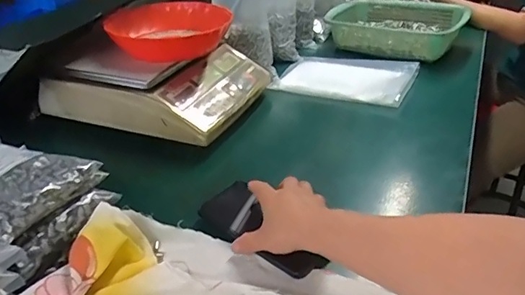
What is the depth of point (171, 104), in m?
0.80
